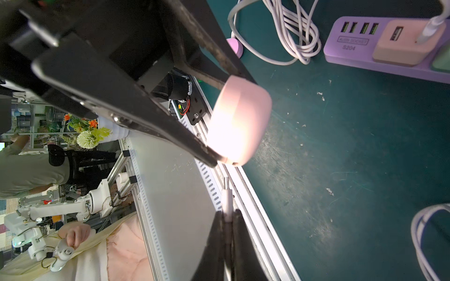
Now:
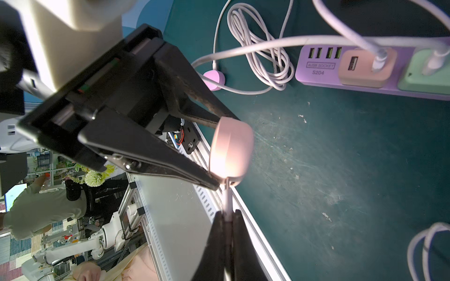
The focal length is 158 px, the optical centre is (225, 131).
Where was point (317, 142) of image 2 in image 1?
[333, 121]
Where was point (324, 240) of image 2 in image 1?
[323, 214]
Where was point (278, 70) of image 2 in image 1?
[303, 44]
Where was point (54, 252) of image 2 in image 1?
[38, 210]
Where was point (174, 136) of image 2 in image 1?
[178, 106]
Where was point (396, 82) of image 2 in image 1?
[431, 61]
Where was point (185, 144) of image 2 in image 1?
[190, 114]
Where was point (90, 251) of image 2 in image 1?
[75, 214]
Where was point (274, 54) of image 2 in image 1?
[302, 28]
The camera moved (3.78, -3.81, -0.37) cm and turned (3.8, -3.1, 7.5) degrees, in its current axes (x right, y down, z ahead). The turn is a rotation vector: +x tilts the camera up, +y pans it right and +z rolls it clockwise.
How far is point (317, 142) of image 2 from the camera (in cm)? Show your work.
In image 1: (333, 121)
Lens distortion: small
With the camera's turn undone = (333, 121) rotated by (-3.8, 3.1, -7.5) degrees = (344, 116)
Parallax in x = 344 - 317 = 27 px
Pixels from centre = 344 - 225 = 119 px
Depth = (focal length * move right - pixels from centre * move ahead) / parallax = (158 * 3.78 - 119 * (-0.37)) / 27 = (597.24 - (-44.03)) / 27 = 641.27 / 27 = 23.8 cm
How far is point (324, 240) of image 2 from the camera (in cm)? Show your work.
In image 1: (323, 214)
Lens distortion: small, but non-square pixels can throw off triangulation
Depth by eye ≈ 24.5 cm
